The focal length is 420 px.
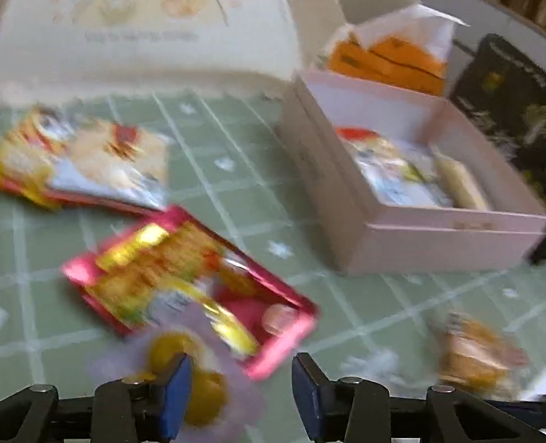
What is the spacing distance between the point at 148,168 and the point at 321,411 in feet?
0.804

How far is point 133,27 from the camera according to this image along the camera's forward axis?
1.305ft

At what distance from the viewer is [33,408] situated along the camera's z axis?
0.072m

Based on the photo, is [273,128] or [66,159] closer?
[66,159]

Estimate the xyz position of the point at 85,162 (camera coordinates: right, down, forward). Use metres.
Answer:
(-0.133, -0.045, 0.277)

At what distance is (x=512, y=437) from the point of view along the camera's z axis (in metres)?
0.064

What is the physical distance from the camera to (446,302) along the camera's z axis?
0.984ft

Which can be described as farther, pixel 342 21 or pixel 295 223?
pixel 342 21

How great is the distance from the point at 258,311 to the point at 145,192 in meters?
0.117

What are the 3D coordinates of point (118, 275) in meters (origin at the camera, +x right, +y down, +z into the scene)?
(-0.090, 0.031, 0.232)

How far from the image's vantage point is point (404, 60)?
1.643 ft

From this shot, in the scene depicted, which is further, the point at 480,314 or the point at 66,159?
the point at 480,314

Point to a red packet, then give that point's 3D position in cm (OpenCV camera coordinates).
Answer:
(191, 289), at (-4.7, 3.9, 23.6)

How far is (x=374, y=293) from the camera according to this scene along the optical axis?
28.8cm

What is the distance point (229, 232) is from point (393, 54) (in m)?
0.363

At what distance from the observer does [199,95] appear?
438mm

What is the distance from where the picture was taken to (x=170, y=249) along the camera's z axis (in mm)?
257

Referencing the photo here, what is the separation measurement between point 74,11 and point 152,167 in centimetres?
23.3
